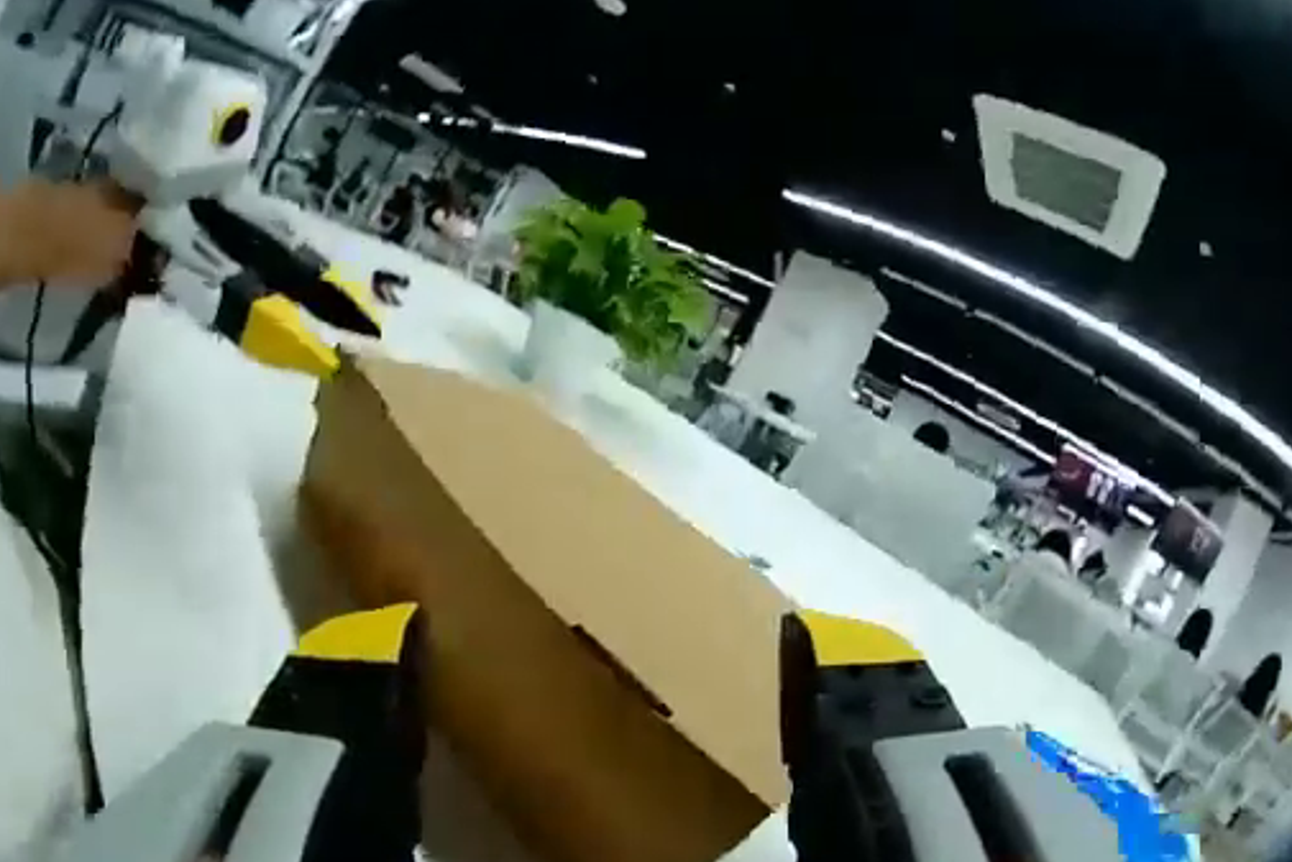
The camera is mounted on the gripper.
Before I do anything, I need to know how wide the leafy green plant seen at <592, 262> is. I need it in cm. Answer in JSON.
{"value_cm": 18}

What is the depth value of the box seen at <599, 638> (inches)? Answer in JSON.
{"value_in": 6}

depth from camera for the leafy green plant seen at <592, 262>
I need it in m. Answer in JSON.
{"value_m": 0.81}

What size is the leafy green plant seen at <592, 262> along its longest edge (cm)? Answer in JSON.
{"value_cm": 34}

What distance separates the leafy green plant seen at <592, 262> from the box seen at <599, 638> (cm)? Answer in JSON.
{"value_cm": 70}

